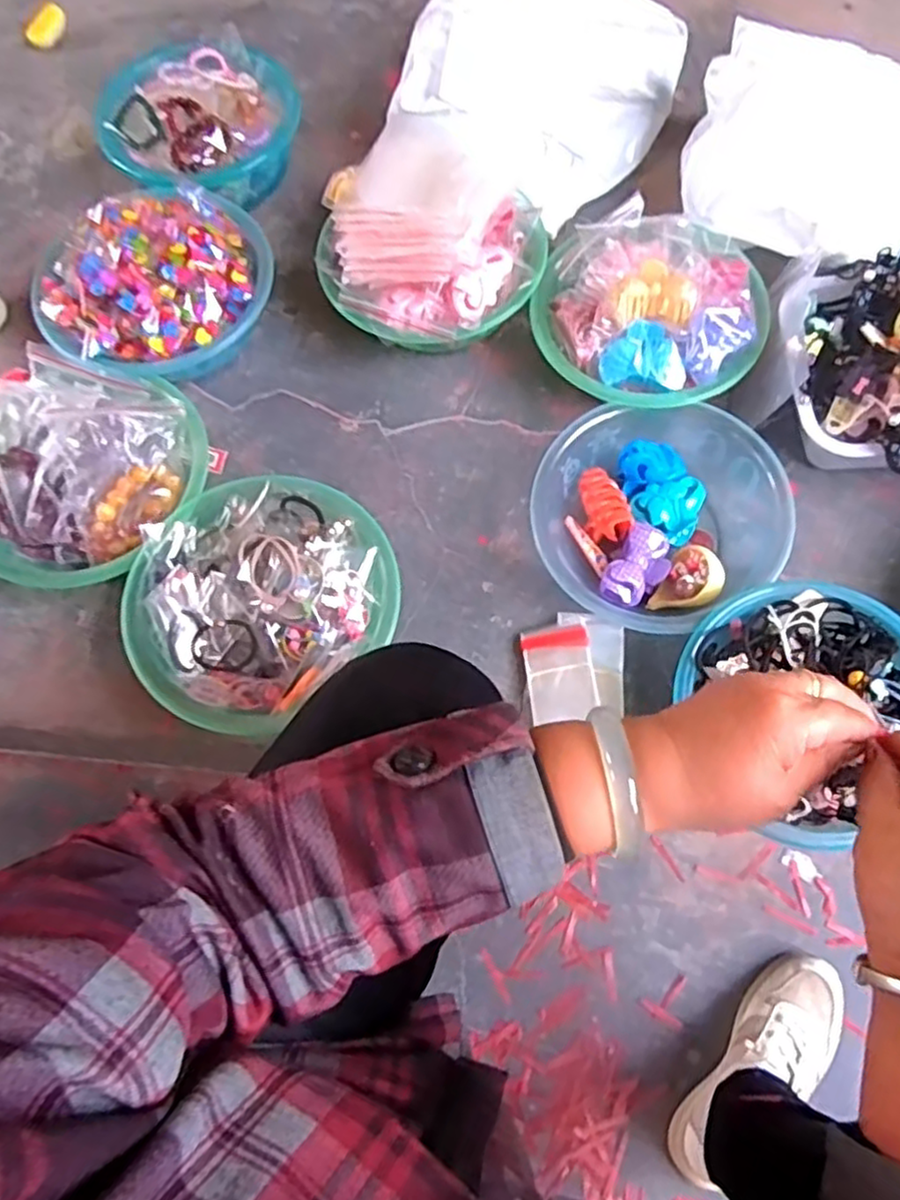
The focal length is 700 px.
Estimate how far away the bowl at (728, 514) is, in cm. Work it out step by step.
Edge pixels: (528, 516), (796, 516)
Physical span ≈ 26.1 cm
Apparent span = 796 - 528 = 268 px
Distance = focal length × physical span / apparent span = 700 × 26.1 / 268 = 68.2 cm
